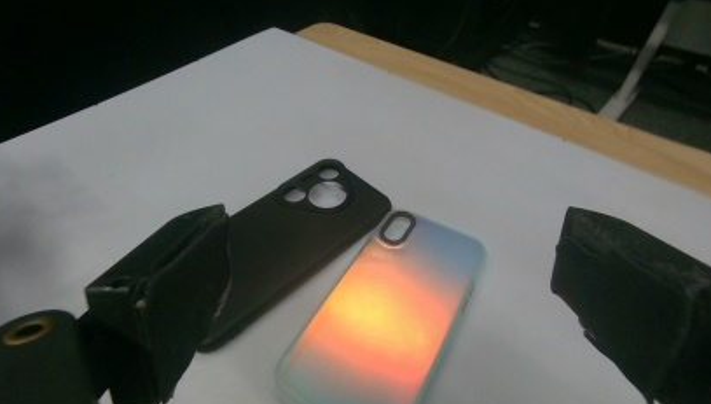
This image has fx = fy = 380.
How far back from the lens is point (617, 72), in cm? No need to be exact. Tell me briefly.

Measured from the camera, point (617, 72) is 166 cm away.

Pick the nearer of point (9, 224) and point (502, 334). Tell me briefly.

Of point (9, 224) and point (502, 334), the camera is closer to point (502, 334).

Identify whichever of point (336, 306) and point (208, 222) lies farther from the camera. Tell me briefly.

Of point (336, 306) and point (208, 222), the more distant from the viewpoint is point (336, 306).

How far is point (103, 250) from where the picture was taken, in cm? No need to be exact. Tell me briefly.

In this image, the depth of point (103, 250) is roughly 27 cm.

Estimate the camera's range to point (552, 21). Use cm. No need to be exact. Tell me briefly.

The camera sees point (552, 21) at a depth of 162 cm.

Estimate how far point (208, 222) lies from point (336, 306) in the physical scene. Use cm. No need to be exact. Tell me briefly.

As the crow flies, point (336, 306) to point (208, 222) is 16 cm.

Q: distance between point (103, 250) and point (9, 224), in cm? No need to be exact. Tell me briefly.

The distance of point (103, 250) from point (9, 224) is about 9 cm.

